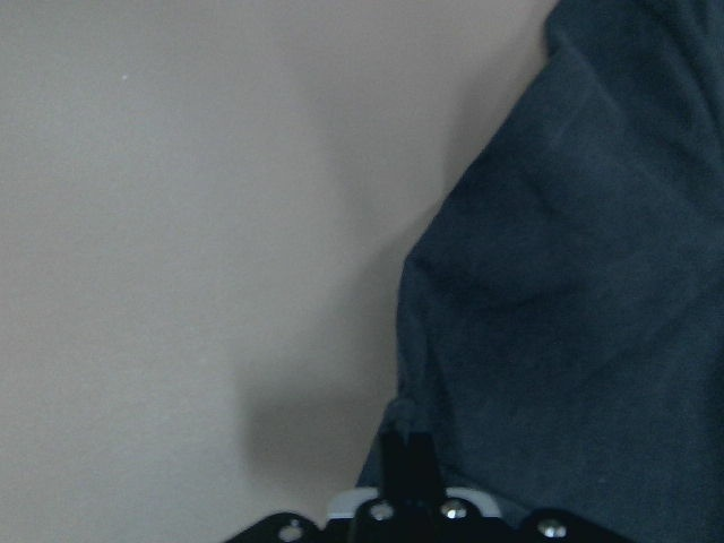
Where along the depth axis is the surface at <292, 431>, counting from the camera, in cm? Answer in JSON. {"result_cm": 18.3}
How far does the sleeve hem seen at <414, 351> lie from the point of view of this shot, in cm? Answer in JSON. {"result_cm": 18.7}
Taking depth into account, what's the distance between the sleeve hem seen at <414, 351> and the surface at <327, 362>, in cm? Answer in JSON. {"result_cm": 3.1}
